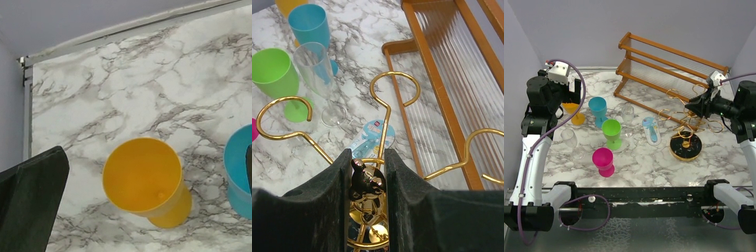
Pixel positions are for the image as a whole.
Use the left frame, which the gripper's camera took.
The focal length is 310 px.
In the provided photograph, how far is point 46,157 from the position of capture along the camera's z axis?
13.1 cm

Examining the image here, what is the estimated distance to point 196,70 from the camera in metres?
0.550

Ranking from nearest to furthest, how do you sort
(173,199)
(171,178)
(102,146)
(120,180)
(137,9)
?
(173,199)
(120,180)
(171,178)
(102,146)
(137,9)

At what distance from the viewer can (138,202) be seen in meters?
0.386

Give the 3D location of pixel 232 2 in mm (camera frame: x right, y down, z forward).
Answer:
(218, -255, 599)

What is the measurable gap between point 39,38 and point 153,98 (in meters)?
0.293

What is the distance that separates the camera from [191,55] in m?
0.567

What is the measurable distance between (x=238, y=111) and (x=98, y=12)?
34.3cm

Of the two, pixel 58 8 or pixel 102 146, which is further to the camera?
pixel 58 8

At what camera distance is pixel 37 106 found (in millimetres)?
618

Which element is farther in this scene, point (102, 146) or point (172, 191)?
point (102, 146)

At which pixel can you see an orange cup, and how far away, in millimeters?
(146, 179), 400 millimeters

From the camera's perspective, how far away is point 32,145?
0.584 metres

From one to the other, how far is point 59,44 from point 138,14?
0.184 m

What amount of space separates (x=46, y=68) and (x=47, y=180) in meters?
0.558

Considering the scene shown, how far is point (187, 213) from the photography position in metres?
0.445

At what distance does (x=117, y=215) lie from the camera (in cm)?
48.4

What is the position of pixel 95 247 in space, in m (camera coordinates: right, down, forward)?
(-0.044, 0.180, 0.474)
